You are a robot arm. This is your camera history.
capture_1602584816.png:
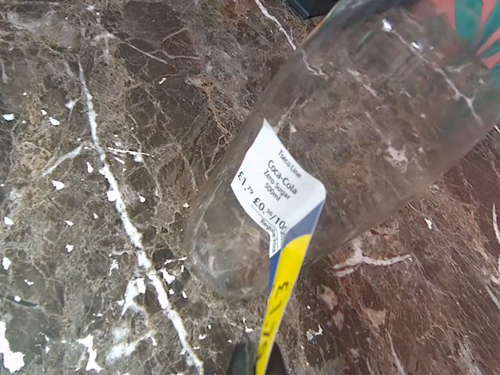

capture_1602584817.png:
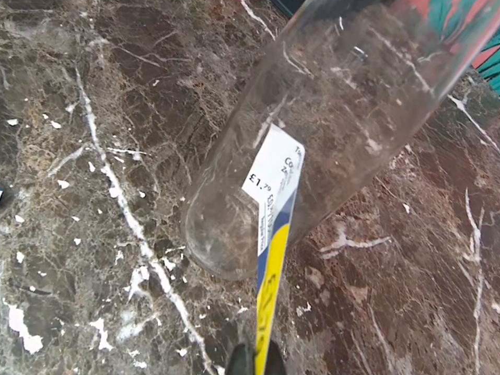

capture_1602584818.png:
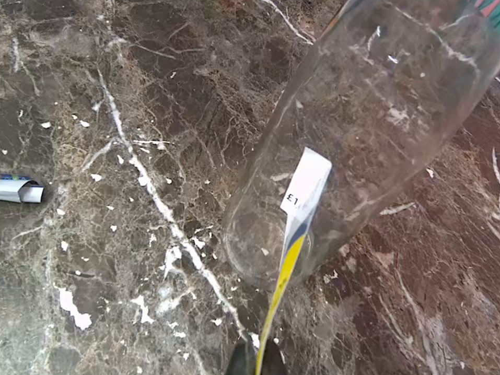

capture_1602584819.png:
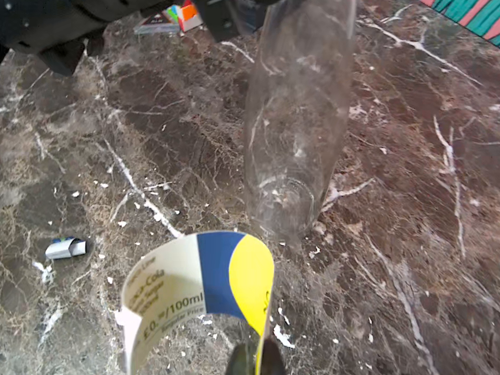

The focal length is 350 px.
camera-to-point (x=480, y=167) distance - 14.8 inches.
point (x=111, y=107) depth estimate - 17.9 inches.
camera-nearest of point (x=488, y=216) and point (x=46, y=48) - Point (x=46, y=48).
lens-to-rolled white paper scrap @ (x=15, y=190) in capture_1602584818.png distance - 9.7 inches.
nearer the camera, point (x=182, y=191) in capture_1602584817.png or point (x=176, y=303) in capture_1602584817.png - Point (x=176, y=303) in capture_1602584817.png.
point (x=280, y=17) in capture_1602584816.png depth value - 16.1 inches.
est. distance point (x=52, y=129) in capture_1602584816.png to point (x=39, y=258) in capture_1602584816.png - 3.7 inches.
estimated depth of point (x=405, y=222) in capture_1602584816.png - 11.8 inches.
